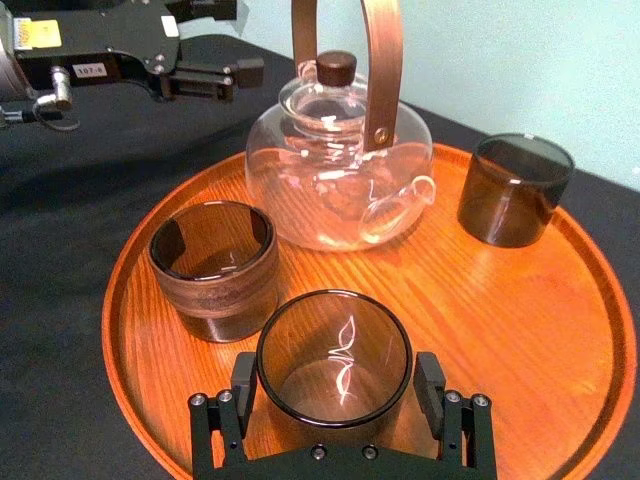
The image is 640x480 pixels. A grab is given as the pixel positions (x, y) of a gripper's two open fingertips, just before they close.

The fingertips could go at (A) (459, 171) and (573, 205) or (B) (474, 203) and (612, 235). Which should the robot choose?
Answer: A

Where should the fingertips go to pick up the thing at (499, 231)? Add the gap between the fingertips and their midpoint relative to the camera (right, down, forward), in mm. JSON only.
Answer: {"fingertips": [[452, 176], [575, 206]], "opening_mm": 86, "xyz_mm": [140, -41, 290]}

